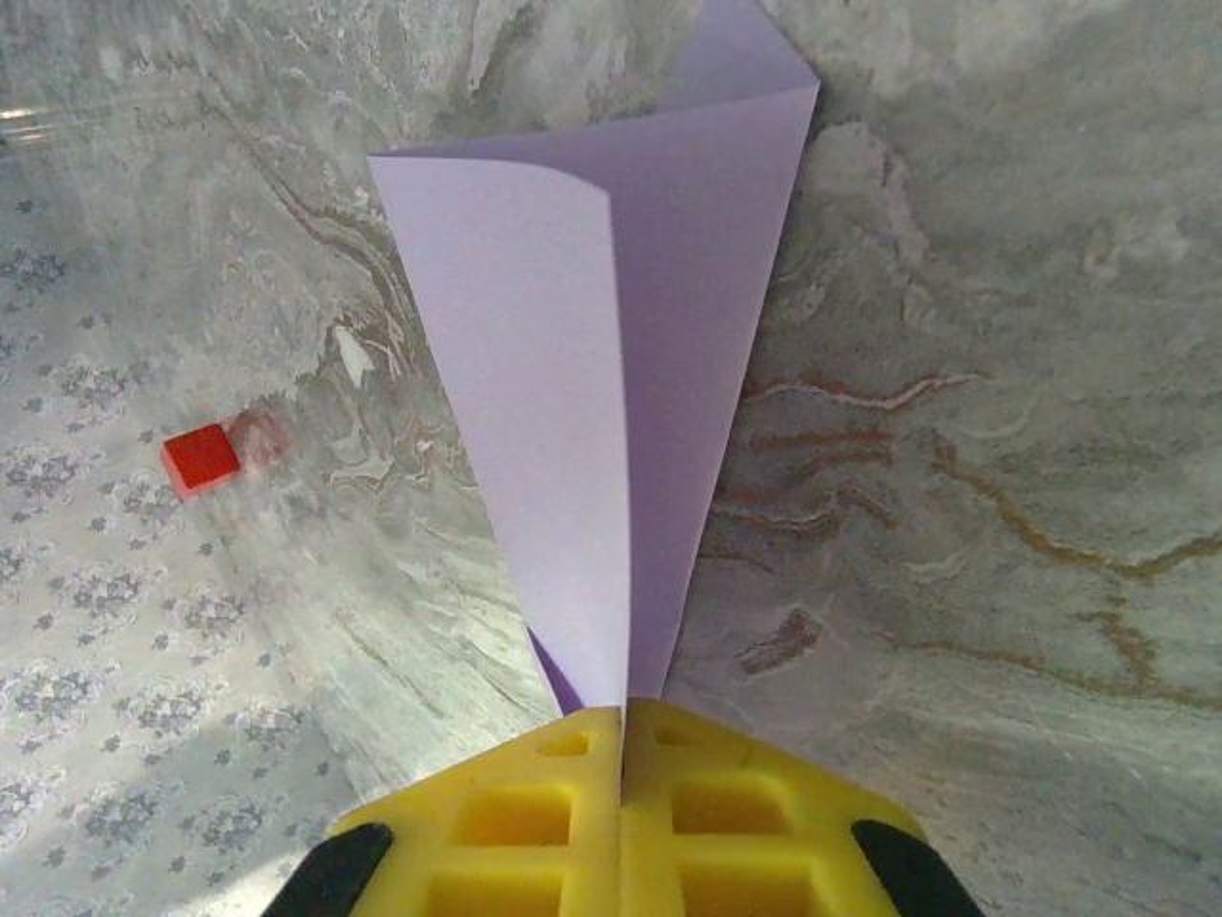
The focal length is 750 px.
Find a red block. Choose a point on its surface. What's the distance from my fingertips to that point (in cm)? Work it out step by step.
Where the fingertips would meet: pixel (622, 741), depth: about 9.3 cm
Red block: pixel (201, 459), depth: about 41.3 cm
Forward = object depth - fingertip depth = 41.3 - 9.3 = 32.0 cm
Right of the fingertips: about -23.1 cm
Down from the fingertips: about -3.5 cm
Straight-line distance = sqrt(forward^2 + right^2 + down^2) = sqrt(32.0^2 + (-23.1)^2 + (-3.5)^2) = 39.6 cm
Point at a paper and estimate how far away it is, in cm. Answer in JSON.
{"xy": [587, 266], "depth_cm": 9.5}
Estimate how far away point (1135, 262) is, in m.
0.062
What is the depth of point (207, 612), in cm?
66.4
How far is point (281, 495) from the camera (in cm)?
37.0
